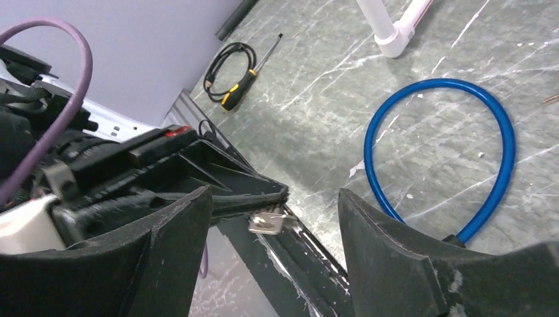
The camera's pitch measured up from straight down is 40 deg.
